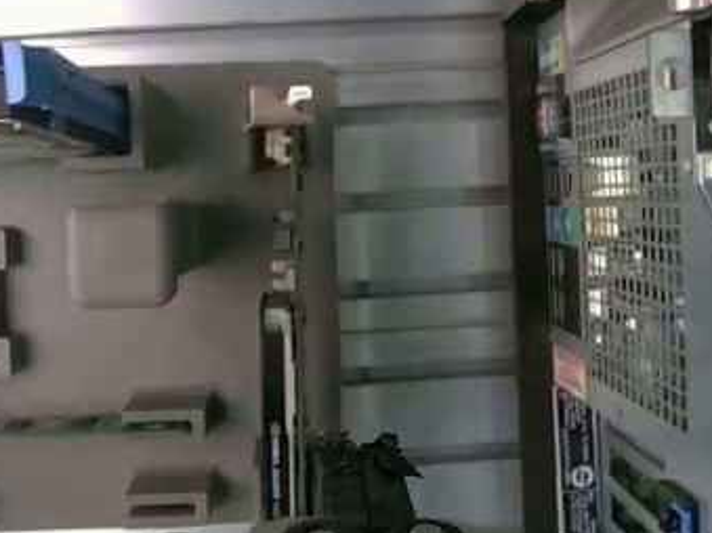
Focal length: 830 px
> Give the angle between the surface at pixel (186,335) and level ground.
Approx. 1 deg.
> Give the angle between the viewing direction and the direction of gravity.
Approx. 7 deg.
